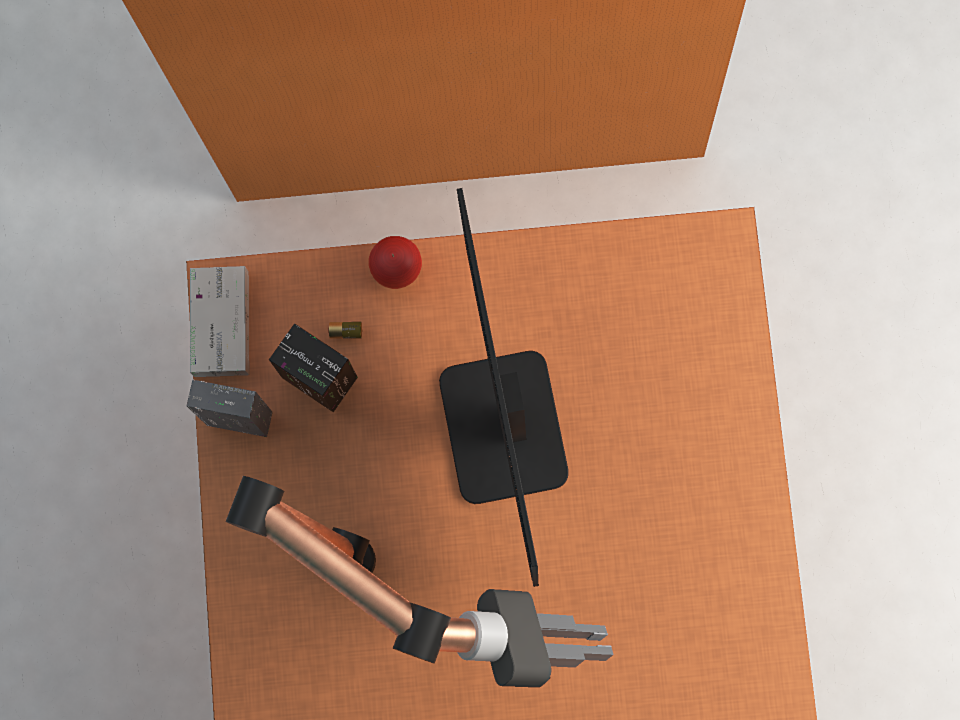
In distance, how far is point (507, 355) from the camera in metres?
2.962

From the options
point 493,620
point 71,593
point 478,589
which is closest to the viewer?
point 493,620

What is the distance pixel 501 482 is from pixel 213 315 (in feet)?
1.697

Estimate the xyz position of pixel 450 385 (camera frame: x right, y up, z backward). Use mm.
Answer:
(-46, -40, -2955)

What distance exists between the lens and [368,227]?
3737mm

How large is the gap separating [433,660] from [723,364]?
760mm

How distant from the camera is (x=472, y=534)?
2.918 meters

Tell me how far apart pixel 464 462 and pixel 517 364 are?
6.84 inches

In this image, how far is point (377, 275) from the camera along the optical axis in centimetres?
294.5

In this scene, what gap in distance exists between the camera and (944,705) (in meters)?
3.518

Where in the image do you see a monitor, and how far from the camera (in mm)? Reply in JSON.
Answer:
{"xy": [483, 423], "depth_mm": 2941}

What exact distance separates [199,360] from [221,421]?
0.396ft

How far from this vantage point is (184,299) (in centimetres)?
372.1

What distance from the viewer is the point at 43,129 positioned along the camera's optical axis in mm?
3800

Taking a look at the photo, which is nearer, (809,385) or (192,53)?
(192,53)

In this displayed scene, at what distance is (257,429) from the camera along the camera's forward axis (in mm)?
2890

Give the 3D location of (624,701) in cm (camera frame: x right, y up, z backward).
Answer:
(21.7, -51.3, -286.0)
